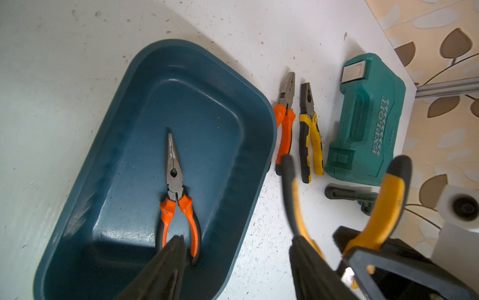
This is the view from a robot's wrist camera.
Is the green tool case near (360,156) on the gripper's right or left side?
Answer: right
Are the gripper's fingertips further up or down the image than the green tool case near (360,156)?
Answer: down
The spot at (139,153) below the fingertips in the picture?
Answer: no
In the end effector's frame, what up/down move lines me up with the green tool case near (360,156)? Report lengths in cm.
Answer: down: 7.5 cm
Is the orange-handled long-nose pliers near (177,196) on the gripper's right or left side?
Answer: left
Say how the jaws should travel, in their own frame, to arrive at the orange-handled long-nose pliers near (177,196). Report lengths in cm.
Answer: left: 7.7 cm; down: 5.5 cm; forward: 9.9 cm
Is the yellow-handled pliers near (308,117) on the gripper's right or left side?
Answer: right
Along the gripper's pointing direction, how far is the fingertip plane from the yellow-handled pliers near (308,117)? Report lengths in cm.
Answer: ~23.3 cm
